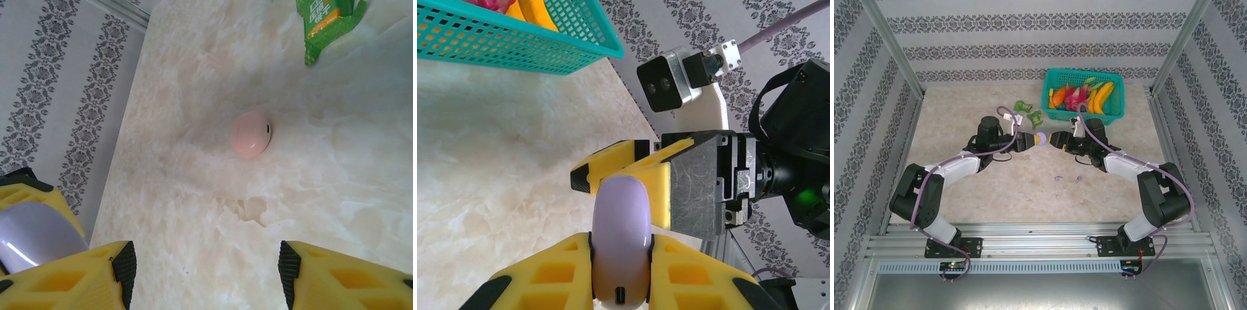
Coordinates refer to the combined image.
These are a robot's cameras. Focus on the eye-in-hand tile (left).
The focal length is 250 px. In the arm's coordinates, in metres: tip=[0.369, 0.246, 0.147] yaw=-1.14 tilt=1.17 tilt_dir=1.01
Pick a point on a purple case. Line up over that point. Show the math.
Purple case: at (32, 236)
Where the gripper would land: (365, 260)
Gap right in the picture ≈ -0.033 m
Gap up in the picture ≈ 0.007 m
Picture right, in the arm's axes = (cos(yaw), sin(yaw)) = (cos(-1.14), sin(-1.14)) = (0.418, -0.909)
Picture up, in the arm's axes = (-sin(yaw), cos(yaw)) = (0.909, 0.418)
Move = gap right × picture right + gap up × picture up = -0.033 × (0.418, -0.909) + 0.007 × (0.909, 0.418) = (-0.007, 0.033) m
New position = tip + move = (0.369, 0.246) + (-0.007, 0.033) = (0.362, 0.279) m
Distance to move = √((-0.007)² + 0.033²) = 0.034 m
Lined up before the move (within 0.02 m)? 0.034 ≥ 0.02, so no
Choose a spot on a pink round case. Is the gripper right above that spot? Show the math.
Pink round case: at (251, 133)
Where the gripper would land: (365, 260)
Gap right in the picture ≈ -0.069 m
Gap up in the picture ≈ 0.121 m
Picture right, in the arm's axes = (cos(yaw), sin(yaw)) = (cos(-1.14), sin(-1.14)) = (0.418, -0.909)
Picture up, in the arm's axes = (-sin(yaw), cos(yaw)) = (0.909, 0.418)
Move = gap right × picture right + gap up × picture up = -0.069 × (0.418, -0.909) + 0.121 × (0.909, 0.418) = (0.081, 0.113) m
New position = tip + move = (0.369, 0.246) + (0.081, 0.113) = (0.450, 0.359) m
Distance to move = √(0.081² + 0.113²) = 0.139 m
Lined up (within 0.02 m)? 0.139 ≥ 0.02, so no
